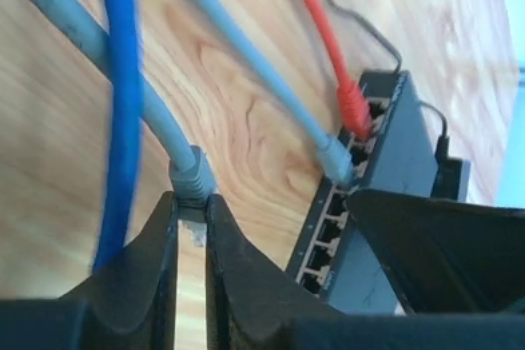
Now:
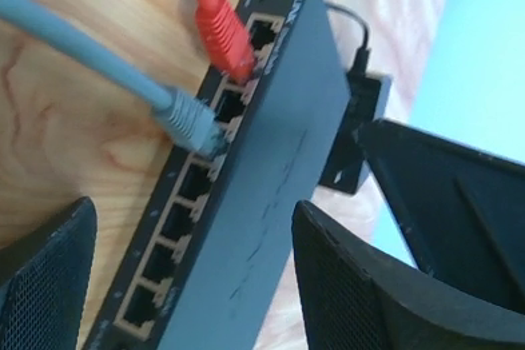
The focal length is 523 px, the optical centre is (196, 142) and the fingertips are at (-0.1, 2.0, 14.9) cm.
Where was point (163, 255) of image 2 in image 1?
[321, 252]
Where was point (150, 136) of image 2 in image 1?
[307, 172]
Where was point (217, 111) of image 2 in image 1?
[351, 156]
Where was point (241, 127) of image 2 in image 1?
[367, 168]
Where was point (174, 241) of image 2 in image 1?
[327, 242]
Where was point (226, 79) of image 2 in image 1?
[353, 138]
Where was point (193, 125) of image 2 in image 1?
[340, 160]
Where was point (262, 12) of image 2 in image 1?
[373, 96]
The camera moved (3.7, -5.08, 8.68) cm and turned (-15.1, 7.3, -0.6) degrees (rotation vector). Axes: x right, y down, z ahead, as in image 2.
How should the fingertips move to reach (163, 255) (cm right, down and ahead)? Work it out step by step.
Same point in image 1: (321, 252)
Lens distortion: small
With the camera's turn undone = (321, 252) rotated by (15.1, -7.3, 0.6) degrees = (250, 112)
Disparity in y = 112 - 255 = -143 px
Pixels from centre = 112 - 142 = -30 px
Depth = (focal length × move down - pixels from centre × move ahead) / disparity = (523 × (-5.08) - (-30) × 8.68) / (-143) = (-2656.84 - (-260.4)) / (-143) = -2396.44 / (-143) = 16.8 cm
Right of the camera = (x - centre x) × depth / focal length = (163 - 196) × 16.8 / 523 = -1.1 cm
Down from the camera = (y - centre y) × depth / focal length = (255 - 142) × 16.8 / 523 = 3.6 cm
Offset = (right, down, depth) - fingertips = (-1.1, 3.6, 16.8) - (-0.1, 2.0, 14.9) = (-1.0, 1.6, 1.9) cm
Would closing now pinch that exact spot? no
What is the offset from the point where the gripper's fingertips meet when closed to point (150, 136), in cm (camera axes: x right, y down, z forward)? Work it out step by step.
Same point in image 1: (307, 172)
Lens distortion: small
With the camera's turn undone = (307, 172) rotated by (15.1, -7.3, 0.6) degrees = (240, 34)
Disparity in y = 34 - 136 = -102 px
Pixels from centre = 34 - 142 = -108 px
Depth = (focal length × move down - pixels from centre × move ahead) / disparity = (523 × (-5.08) - (-108) × 8.68) / (-102) = (-2656.84 - (-937.44)) / (-102) = -1719.4 / (-102) = 16.9 cm
Right of the camera = (x - centre x) × depth / focal length = (150 - 196) × 16.9 / 523 = -1.5 cm
Down from the camera = (y - centre y) × depth / focal length = (136 - 142) × 16.9 / 523 = -0.2 cm
Offset = (right, down, depth) - fingertips = (-1.5, -0.2, 16.9) - (-0.1, 2.0, 14.9) = (-1.4, -2.2, 2.0) cm
Would closing now pinch that exact spot? no
